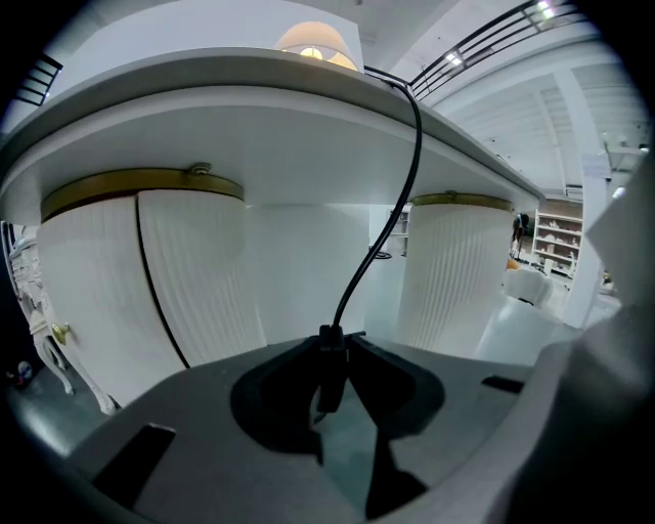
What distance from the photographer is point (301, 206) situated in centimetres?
57.4

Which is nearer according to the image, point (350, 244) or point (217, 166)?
point (217, 166)

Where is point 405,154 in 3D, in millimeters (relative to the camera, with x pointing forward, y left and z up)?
(126, -75, 107)

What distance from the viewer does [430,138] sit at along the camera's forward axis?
104 mm

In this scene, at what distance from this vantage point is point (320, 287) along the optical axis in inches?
26.08

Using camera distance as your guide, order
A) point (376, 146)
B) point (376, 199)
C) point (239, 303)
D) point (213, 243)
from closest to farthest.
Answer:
point (376, 146), point (213, 243), point (239, 303), point (376, 199)

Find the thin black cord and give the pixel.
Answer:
[398, 208]

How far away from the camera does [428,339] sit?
33.7cm

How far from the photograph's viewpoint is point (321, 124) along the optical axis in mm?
86

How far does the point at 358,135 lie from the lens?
101 mm

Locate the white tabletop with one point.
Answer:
(256, 113)

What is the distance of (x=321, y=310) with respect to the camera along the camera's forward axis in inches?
27.07

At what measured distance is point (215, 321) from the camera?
0.175 meters

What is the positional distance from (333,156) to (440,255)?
0.299 m

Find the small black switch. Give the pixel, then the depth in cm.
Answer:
[328, 377], 8.9 cm

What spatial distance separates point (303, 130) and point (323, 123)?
0.018 m

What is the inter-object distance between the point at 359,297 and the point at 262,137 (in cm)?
71.7

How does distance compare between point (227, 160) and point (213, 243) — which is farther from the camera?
point (213, 243)

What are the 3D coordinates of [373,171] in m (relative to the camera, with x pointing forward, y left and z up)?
(0.193, -0.060, 0.126)

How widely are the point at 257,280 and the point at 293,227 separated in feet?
0.849
